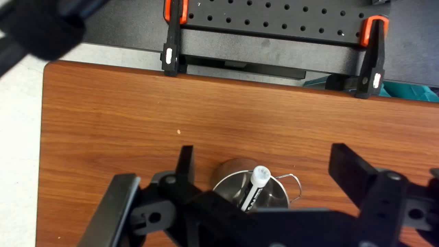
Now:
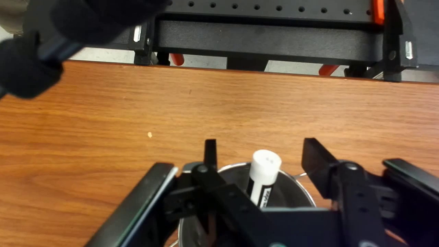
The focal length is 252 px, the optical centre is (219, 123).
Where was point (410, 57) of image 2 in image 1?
[376, 85]
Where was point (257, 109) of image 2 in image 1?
[258, 116]
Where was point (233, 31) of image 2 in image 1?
[244, 42]
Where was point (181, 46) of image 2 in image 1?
[201, 54]
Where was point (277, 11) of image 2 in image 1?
[282, 29]
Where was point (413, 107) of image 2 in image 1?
[372, 118]
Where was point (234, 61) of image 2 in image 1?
[243, 66]
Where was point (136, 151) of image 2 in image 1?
[169, 143]
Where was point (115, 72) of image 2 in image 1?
[150, 82]
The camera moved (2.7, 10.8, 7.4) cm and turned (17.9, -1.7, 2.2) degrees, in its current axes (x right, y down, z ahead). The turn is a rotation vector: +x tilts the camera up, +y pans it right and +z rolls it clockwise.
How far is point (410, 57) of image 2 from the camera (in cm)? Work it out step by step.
Same point in image 1: (376, 85)
Lens distortion: small
Without the rotation = (376, 85) rotated by (-17.9, 1.7, -2.2) degrees = (386, 158)
Parallax in y = 158 − 57 = 101 px
Pixels from centre = 158 − 123 = 35 px
Depth = (focal length × move down − pixels from centre × move ahead) ÷ parallax = (252 × 10.8 − 35 × 7.4) ÷ 101 = (2721.6 − 259) ÷ 101 = 2462.6 ÷ 101 = 24.4 cm
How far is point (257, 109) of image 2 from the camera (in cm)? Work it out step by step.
Same point in image 1: (258, 116)
Lens distortion: small
Without the rotation = (258, 116) rotated by (-17.9, 1.7, -2.2) degrees = (269, 195)
Parallax in y = 195 − 109 = 86 px
Pixels from centre = 195 − 123 = 72 px
Depth = (focal length × move down − pixels from centre × move ahead) ÷ parallax = (252 × 10.8 − 72 × 7.4) ÷ 86 = (2721.6 − 532.8) ÷ 86 = 2188.8 ÷ 86 = 25.5 cm
